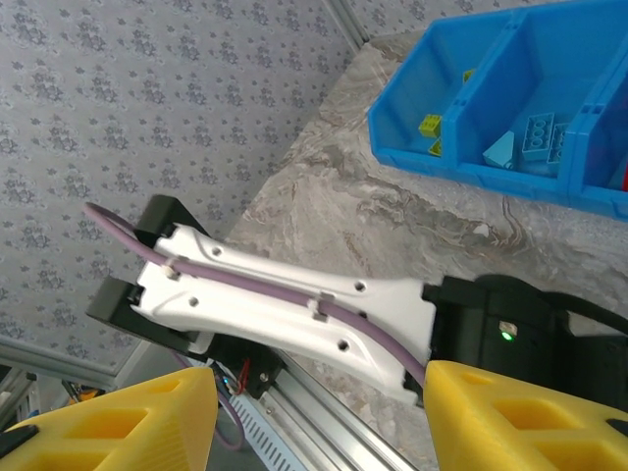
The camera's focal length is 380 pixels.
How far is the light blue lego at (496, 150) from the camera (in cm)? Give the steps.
Real size ≈ 3.4 cm
Endpoints: (486, 150), (513, 150)
Size in the image = 513 - 486 = 27 px
Depth = focal length * real size / size in the image = 380 * 3.4 / 27 = 47.9 cm
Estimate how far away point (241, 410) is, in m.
0.593
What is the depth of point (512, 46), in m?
0.509
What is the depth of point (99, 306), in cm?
23.3
